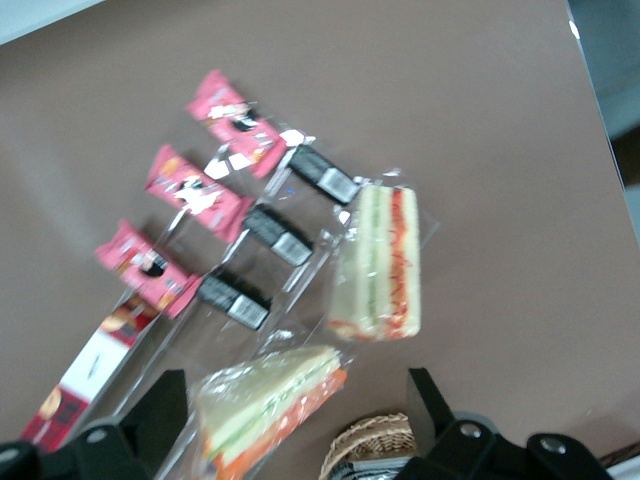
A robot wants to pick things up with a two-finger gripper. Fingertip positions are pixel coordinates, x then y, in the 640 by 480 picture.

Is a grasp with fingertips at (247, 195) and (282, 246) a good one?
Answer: No

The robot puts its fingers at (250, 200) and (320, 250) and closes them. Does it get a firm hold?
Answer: No

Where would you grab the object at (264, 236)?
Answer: [[264, 252], [296, 212]]

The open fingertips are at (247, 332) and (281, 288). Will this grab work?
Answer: Yes

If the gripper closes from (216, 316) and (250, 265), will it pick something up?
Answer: Yes

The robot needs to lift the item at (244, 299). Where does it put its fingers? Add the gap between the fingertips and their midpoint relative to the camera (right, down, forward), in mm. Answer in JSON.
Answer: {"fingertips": [[203, 269], [270, 319]], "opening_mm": 89, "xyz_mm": [-93, 58, 410]}

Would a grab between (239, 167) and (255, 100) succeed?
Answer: Yes

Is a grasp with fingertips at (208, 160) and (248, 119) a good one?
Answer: No

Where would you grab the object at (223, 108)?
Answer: [[220, 149], [260, 106]]

